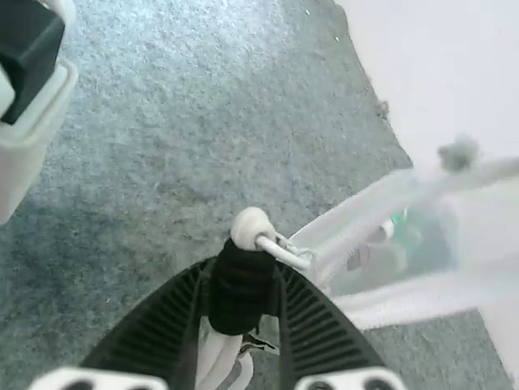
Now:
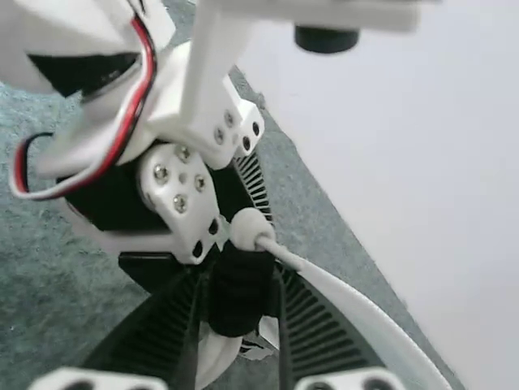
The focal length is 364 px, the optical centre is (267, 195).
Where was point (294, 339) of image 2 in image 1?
on the gripper
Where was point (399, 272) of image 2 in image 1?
[509, 337]
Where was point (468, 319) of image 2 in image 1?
out of view
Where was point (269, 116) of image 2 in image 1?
[390, 128]
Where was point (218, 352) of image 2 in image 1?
moved
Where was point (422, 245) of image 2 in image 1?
out of view
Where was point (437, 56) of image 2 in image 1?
out of view
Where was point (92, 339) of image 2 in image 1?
hidden
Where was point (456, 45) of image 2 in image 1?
out of view
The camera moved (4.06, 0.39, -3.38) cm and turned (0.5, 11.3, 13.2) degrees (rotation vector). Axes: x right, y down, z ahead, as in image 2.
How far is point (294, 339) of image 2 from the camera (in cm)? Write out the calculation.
Same point in image 1: it moves with the camera, so can't triangulate
Estimated depth ≈ 9.2 cm
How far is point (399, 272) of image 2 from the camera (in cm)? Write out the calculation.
Same point in image 1: (509, 337)
Lens distortion: small
With the camera's turn undone = (509, 337) rotated by (-0.5, -11.3, -13.2) degrees = (440, 280)
Shift in x = 440 − 399 = 41 px
Pixels from centre = 440 − 267 = 173 px
Depth = (focal length × move right − pixels from centre × move ahead) / shift = (364 × 4.06 − 173 × (-3.38)) / 41 = (1477.84 − (-584.74)) / 41 = 2062.58 / 41 = 50.3 cm
